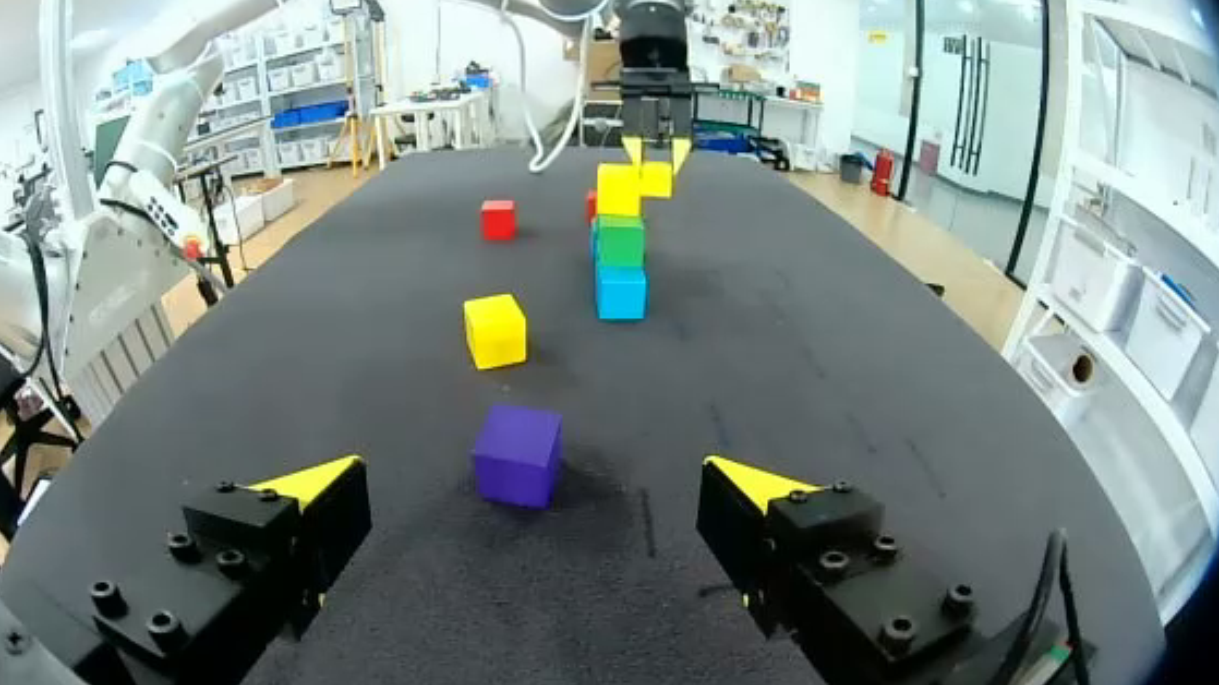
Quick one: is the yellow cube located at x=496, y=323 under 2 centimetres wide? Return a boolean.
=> False
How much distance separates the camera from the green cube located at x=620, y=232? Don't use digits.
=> Thirty centimetres.
